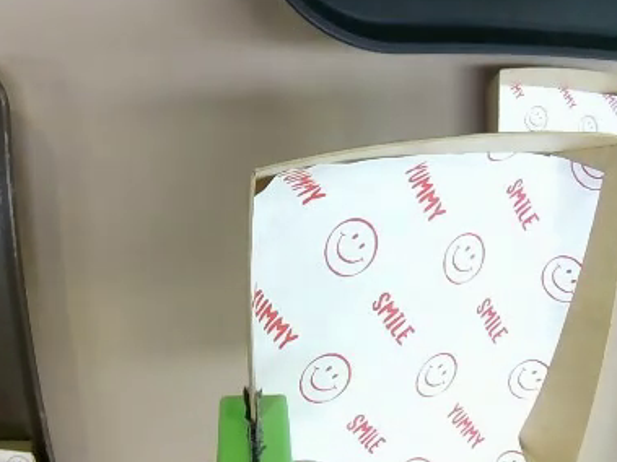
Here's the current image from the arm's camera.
1. The surface at (62, 173) and the surface at (616, 415): how much farther off is the second one? Report lengths in inches. Round it.
Just about 5 inches.
2. Tell me how far into the scene the surface at (184, 65) sits, measured from the camera. Report lengths in inches. Round it.
Around 13 inches.
3. Find the depth of the surface at (199, 254). Report lengths in inches. Round it.
The surface at (199, 254) sits about 14 inches away.
4. Distance of the surface at (256, 31) from the lens? Report lengths in inches. Round it.
13 inches or so.
5. How far away from the viewer does the surface at (313, 121) sit? Report lengths in inches. Round it.
About 14 inches.
6. Tell me the distance from the camera to the surface at (144, 186). Report lengths in inches. Round it.
I'd say 13 inches.
